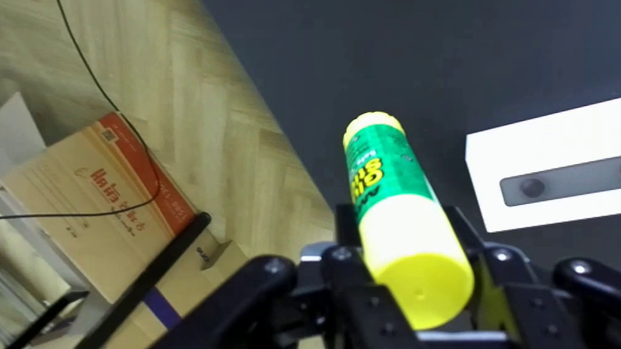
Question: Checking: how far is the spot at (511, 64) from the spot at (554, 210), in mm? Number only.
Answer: 110

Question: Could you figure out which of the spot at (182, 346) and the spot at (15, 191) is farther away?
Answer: spot at (15, 191)

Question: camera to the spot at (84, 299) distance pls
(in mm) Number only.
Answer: 1343

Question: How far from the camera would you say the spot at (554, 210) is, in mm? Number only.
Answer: 323

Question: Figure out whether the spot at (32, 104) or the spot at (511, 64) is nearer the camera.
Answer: spot at (511, 64)

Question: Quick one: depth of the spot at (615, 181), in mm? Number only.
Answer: 299

